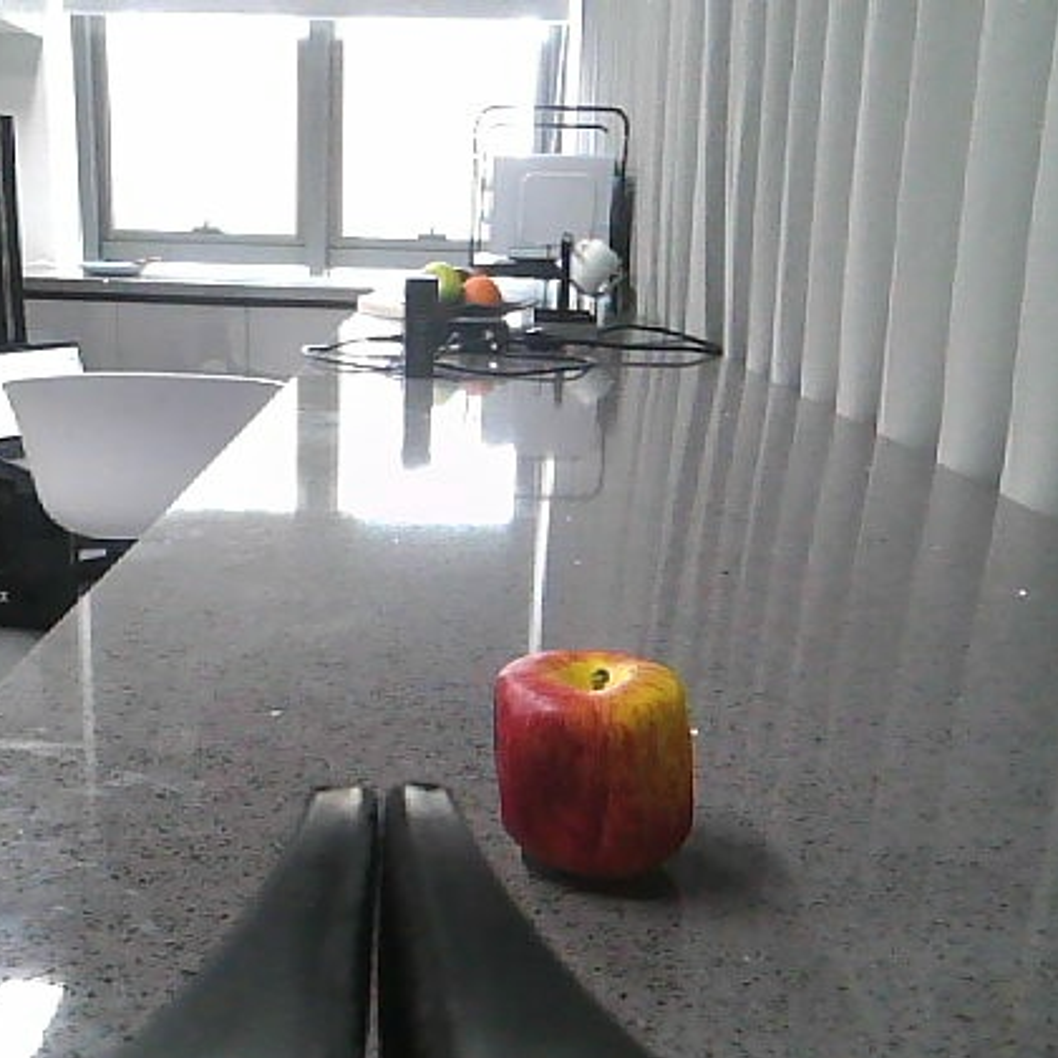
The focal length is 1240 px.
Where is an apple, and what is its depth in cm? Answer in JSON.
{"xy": [598, 767], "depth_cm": 38.8}
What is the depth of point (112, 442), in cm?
256.4
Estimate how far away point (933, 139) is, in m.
1.173
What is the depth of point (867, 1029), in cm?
33.5
